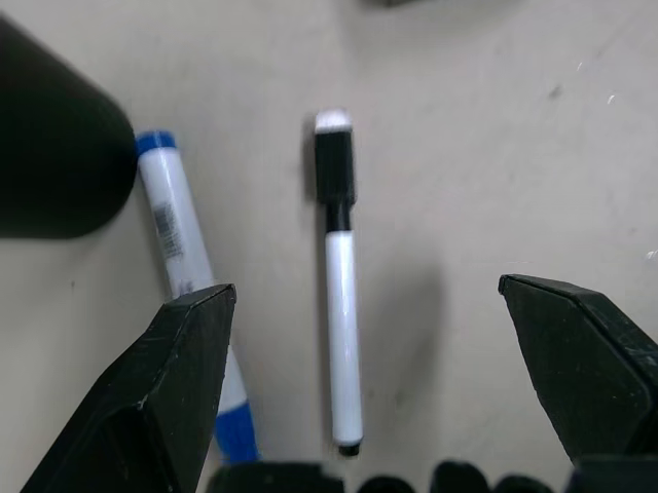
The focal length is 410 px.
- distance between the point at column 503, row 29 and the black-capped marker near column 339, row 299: 108 mm
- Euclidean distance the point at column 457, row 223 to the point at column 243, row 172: 75 mm
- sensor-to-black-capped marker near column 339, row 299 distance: 131 mm
